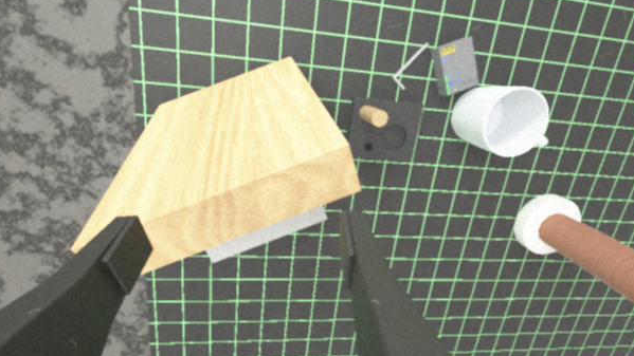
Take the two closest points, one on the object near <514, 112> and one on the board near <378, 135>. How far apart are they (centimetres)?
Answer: Approximately 4.7 centimetres
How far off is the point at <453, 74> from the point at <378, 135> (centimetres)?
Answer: Approximately 11.2 centimetres
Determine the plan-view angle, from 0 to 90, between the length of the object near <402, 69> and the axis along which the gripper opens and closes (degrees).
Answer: Approximately 45 deg
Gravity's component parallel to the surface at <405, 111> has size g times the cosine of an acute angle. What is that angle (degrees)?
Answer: Approximately 90 deg
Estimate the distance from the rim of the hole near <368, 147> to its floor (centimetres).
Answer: Approximately 0.9 centimetres
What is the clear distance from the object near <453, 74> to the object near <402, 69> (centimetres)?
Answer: Approximately 0.6 centimetres
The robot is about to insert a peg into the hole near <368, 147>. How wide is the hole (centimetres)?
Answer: Approximately 1.1 centimetres
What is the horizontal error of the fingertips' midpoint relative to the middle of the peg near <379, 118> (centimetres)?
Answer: Approximately 11.9 centimetres
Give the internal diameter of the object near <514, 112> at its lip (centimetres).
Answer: Approximately 7.3 centimetres
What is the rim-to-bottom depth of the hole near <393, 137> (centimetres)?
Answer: Approximately 0.7 centimetres
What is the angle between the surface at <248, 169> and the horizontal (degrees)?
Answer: Approximately 73 deg
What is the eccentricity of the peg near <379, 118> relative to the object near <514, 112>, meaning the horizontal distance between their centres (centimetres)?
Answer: Approximately 15.4 centimetres
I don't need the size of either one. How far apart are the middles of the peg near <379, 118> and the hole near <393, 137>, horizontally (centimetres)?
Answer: Approximately 4.8 centimetres
